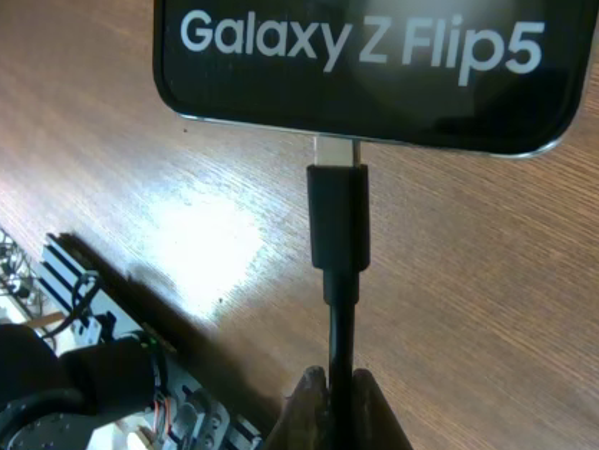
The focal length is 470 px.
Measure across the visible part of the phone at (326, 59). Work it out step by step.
Physical span: about 6.9 cm
Edges: (154, 59), (589, 59)
Span in pixels = 589 - 154 = 435 px
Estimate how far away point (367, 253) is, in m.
0.089
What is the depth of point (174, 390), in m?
0.375
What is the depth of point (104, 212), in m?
0.469
